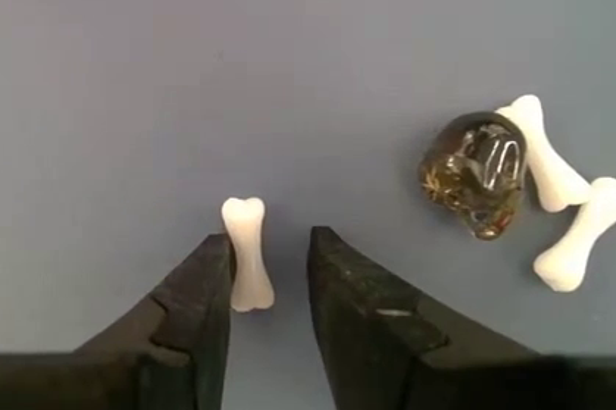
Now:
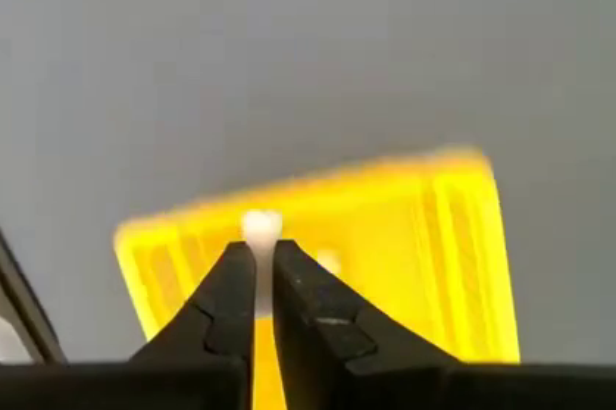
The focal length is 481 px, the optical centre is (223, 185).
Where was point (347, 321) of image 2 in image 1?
on the gripper
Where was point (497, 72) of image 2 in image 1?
out of view
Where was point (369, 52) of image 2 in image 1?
out of view
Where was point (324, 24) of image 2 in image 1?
out of view
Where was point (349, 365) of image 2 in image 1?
on the gripper
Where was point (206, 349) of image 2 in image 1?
on the gripper
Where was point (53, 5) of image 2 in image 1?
out of view
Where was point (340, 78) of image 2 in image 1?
out of view
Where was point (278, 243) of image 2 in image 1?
on the gripper
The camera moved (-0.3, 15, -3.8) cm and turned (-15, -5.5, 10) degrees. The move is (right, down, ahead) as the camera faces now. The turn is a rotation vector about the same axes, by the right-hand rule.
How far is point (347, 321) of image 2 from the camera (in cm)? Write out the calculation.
Match in image 1: it moves with the camera, so can't triangulate
Depth by eye ≈ 6.9 cm
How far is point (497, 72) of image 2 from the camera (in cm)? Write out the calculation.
Match in image 1: out of view, so can't triangulate
Depth by eye ≈ 17.2 cm
